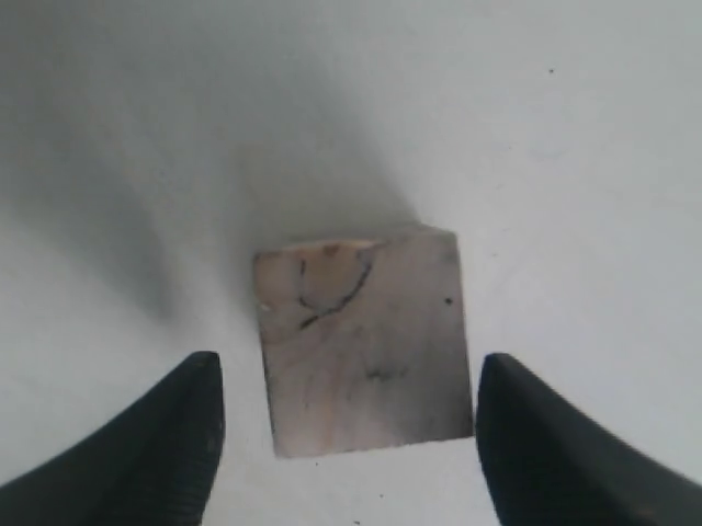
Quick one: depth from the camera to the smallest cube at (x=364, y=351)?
Close to 10.2cm.
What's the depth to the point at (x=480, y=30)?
Around 13.1cm.
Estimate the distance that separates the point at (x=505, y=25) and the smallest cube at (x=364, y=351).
Around 8.6cm.
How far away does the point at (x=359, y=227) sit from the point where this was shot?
About 13.5cm.
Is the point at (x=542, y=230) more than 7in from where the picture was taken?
No
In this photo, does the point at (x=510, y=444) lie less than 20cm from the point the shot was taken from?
Yes
